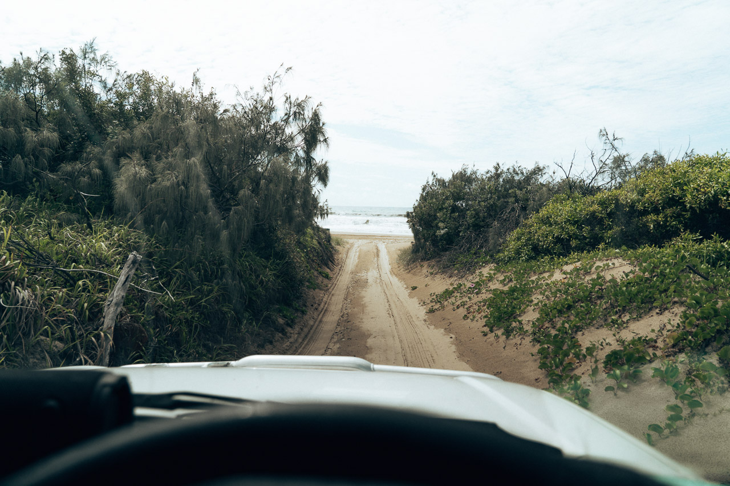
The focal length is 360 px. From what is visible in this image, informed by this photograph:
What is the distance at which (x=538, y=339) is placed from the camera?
6.37 metres

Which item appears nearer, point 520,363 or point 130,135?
point 520,363

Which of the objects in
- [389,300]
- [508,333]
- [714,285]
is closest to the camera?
[714,285]

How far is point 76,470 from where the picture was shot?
20.8 inches

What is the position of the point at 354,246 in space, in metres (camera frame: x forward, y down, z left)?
(25.61, 0.24, 0.75)

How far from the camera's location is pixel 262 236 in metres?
9.40

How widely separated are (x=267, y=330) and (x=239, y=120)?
493 centimetres

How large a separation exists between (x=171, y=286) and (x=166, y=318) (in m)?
0.65

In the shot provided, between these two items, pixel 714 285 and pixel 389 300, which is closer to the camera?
pixel 714 285

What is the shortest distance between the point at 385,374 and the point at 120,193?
7.06 meters

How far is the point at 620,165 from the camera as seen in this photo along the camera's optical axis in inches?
482

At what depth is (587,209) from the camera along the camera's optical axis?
31.5ft

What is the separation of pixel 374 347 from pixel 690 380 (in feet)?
16.2

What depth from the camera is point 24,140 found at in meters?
7.21

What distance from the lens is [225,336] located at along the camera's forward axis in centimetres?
664

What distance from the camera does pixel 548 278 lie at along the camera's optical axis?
8.27 metres

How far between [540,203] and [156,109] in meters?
11.7

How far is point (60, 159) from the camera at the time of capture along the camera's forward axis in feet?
25.8

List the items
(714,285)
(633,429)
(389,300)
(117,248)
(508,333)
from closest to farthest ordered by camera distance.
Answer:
(633,429)
(714,285)
(117,248)
(508,333)
(389,300)

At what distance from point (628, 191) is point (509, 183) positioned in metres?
5.79

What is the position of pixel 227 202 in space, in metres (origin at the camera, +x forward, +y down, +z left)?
(8.05, -0.90, 3.07)

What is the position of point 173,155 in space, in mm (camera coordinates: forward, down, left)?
(7273, -1770, 3867)
